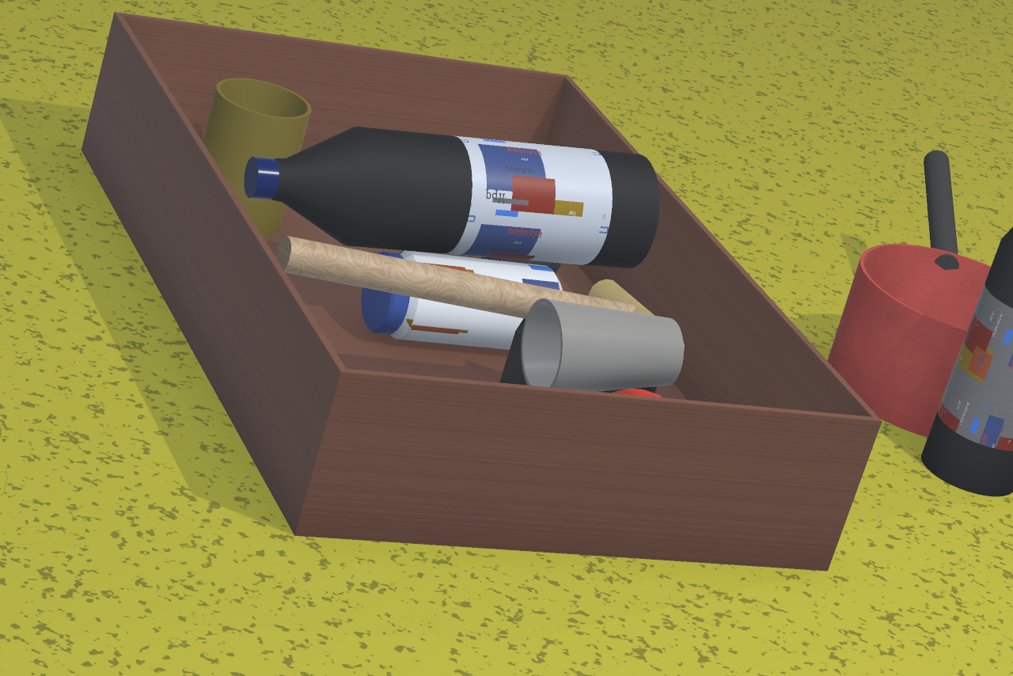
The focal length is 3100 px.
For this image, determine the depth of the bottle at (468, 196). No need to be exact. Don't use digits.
Two hundred twenty-seven centimetres.
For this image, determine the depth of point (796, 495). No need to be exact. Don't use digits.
Two hundred twelve centimetres.
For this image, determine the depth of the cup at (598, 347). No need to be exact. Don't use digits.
Two hundred thirteen centimetres.
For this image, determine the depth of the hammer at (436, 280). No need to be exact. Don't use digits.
Two hundred seventeen centimetres.
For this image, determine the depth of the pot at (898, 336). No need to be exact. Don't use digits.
Two hundred forty-one centimetres.
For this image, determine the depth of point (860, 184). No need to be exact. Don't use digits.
Two hundred ninety-five centimetres.
